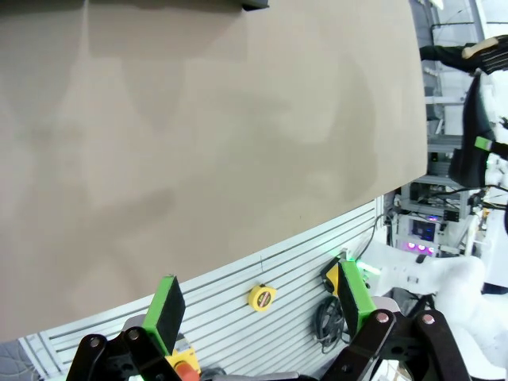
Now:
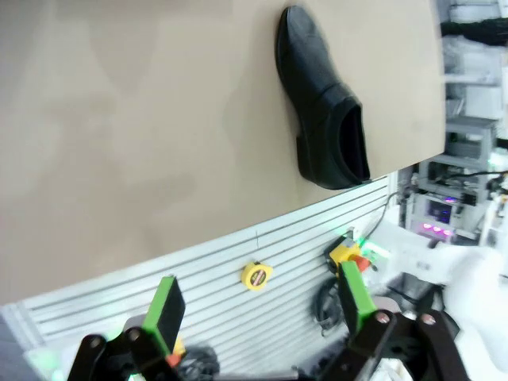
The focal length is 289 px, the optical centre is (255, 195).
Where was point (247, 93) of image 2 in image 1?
[259, 132]
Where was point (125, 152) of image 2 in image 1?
[158, 186]
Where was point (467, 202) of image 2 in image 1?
[450, 218]
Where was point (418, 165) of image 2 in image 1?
[402, 187]
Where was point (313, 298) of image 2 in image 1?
[312, 316]
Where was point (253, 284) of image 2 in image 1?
[260, 305]
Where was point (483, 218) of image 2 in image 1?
[467, 233]
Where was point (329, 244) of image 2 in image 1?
[324, 265]
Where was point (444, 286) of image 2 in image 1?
[434, 296]
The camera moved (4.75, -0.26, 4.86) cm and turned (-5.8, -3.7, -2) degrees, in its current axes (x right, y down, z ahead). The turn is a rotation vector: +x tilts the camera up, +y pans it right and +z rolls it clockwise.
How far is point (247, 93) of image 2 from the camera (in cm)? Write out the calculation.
In image 1: (259, 132)
Lens distortion: small
Without the rotation = (259, 132) rotated by (5.8, 3.7, 2) degrees = (281, 101)
Shift in x = 281 - 247 = 34 px
Pixels from centre = 281 - 255 = 26 px
Depth = (focal length * move right - pixels from centre * move ahead) / shift = (289 * 4.75 - 26 * 4.86) / 34 = (1372.75 - 126.36) / 34 = 1246.39 / 34 = 36.7 cm
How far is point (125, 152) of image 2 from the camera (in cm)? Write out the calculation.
In image 1: (158, 186)
Lens distortion: too large to triangulate
Depth by eye ≈ 29.1 cm
